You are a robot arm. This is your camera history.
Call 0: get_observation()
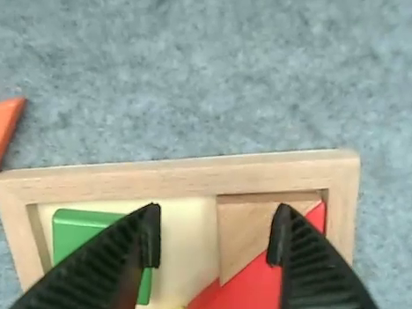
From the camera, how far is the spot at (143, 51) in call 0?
about 12.2 cm
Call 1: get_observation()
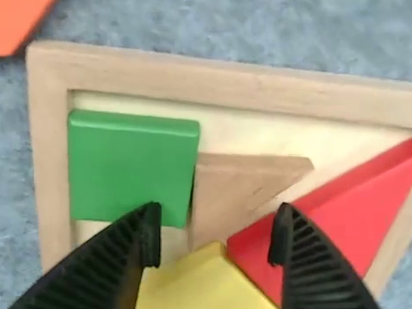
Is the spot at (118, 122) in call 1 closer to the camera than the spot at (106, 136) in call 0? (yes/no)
yes
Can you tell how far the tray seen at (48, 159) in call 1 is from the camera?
about 11.1 cm
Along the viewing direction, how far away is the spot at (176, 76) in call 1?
about 10.1 cm
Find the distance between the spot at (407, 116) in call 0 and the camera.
about 13.1 cm
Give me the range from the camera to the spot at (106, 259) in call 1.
about 9.6 cm
